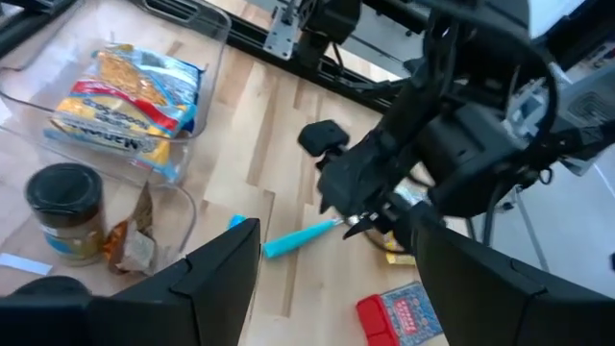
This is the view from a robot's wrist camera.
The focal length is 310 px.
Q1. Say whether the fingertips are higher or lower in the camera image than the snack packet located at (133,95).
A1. Lower

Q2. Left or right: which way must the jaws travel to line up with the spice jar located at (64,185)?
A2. Left

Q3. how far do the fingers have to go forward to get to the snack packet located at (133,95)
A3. ~25.1 centimetres

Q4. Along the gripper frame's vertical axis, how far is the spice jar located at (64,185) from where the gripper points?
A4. 2.6 centimetres down

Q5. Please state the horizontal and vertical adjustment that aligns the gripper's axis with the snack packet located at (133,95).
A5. 20.5 centimetres left and 2.3 centimetres up

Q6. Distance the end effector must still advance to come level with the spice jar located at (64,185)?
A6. ~10.5 centimetres

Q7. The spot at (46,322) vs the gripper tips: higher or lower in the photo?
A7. Lower

